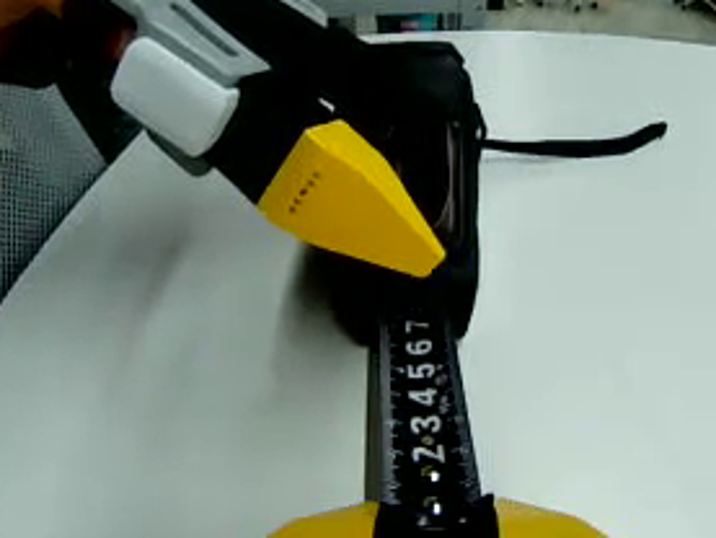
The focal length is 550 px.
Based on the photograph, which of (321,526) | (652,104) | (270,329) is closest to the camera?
(321,526)

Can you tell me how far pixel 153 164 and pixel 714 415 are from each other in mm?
313

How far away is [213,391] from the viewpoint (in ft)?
0.56

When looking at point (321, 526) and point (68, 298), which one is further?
point (68, 298)

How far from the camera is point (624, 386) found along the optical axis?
0.504 feet

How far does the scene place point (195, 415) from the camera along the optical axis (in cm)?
16.5

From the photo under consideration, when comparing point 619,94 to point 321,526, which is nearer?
point 321,526

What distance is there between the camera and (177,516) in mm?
136

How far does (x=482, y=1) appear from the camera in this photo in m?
0.87

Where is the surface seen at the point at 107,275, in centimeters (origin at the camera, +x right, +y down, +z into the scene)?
(-11.3, 0.4, 22.9)

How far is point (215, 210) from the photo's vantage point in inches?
10.34

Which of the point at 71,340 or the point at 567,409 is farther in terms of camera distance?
the point at 71,340

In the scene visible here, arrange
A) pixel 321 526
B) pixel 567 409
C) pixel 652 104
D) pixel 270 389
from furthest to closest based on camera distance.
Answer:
pixel 652 104, pixel 270 389, pixel 567 409, pixel 321 526

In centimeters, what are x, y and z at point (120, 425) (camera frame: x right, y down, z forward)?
(-7.9, 5.1, 16.3)

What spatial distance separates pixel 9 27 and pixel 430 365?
0.571ft

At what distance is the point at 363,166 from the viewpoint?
0.14 meters

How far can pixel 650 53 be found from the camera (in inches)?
17.06

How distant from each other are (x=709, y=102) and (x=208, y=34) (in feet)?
1.20

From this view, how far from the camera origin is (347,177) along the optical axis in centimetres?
13.7

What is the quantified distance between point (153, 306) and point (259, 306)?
0.05m

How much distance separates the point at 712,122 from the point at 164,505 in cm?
37.6

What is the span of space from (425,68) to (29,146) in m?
0.26

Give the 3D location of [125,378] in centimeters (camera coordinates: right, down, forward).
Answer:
(-8.3, 3.9, 17.9)
